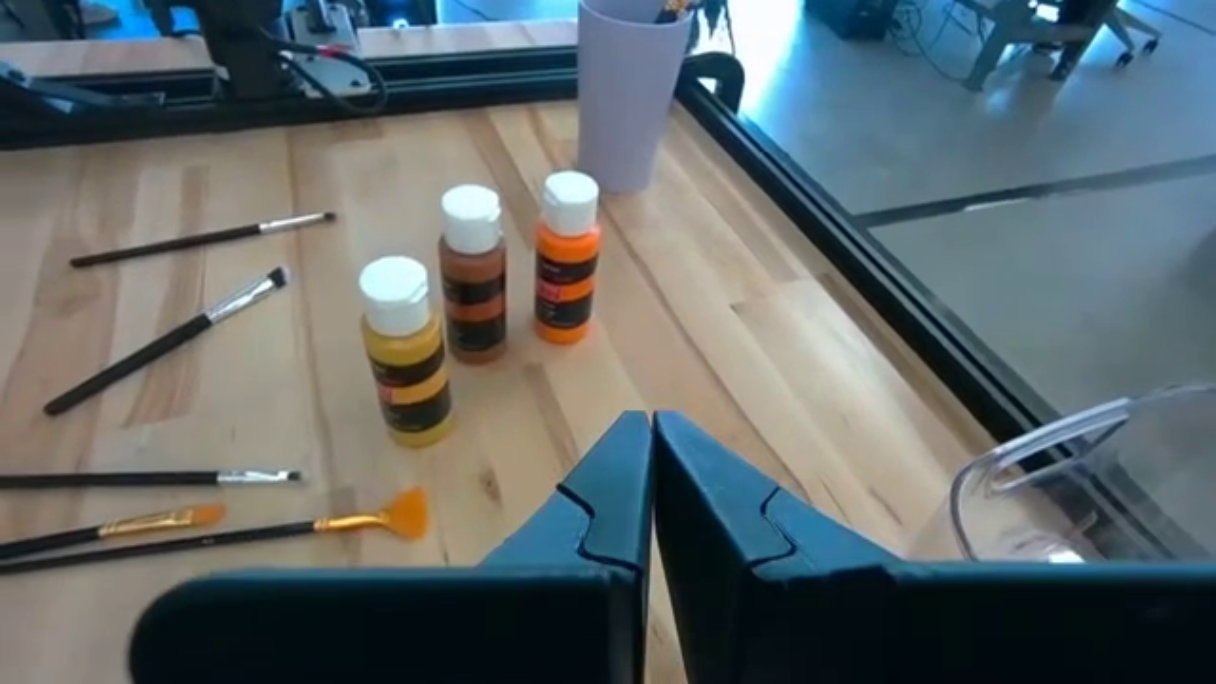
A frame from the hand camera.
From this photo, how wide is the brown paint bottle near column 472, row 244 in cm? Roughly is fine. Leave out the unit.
3
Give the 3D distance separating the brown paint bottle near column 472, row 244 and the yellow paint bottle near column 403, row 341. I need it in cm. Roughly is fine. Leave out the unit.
6
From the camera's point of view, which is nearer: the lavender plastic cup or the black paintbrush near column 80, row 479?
black paintbrush
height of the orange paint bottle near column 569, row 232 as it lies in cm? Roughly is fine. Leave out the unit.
10
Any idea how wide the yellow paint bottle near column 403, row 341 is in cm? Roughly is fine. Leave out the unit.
3
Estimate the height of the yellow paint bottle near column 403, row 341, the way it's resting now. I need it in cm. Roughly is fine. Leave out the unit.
10
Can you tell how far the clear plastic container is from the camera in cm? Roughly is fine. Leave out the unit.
29
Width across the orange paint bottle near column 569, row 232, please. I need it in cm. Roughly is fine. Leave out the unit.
3
